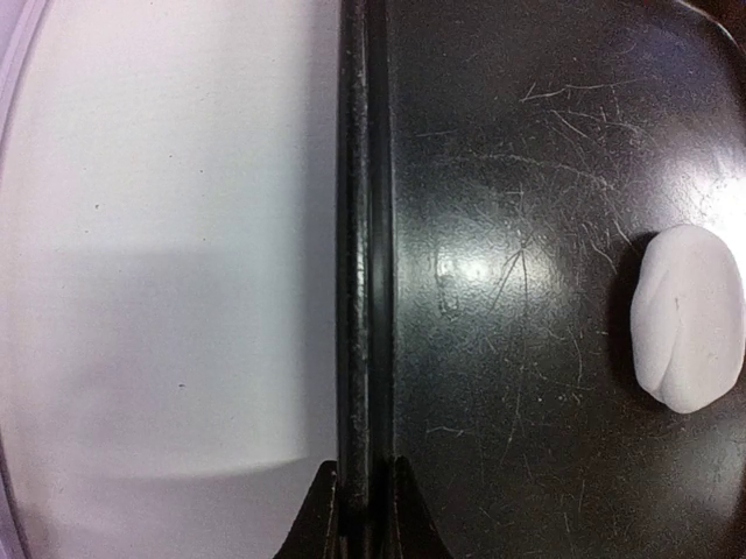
Relative to the gripper, how far over to the left or right is the white dough? Answer: 0.103 meters right
What lateral offset separates the black tray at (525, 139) from the gripper's fingertips? Answer: 0.050 meters right
What forward advance puts the fingertips level with the black tray? Answer: About 0.056 meters
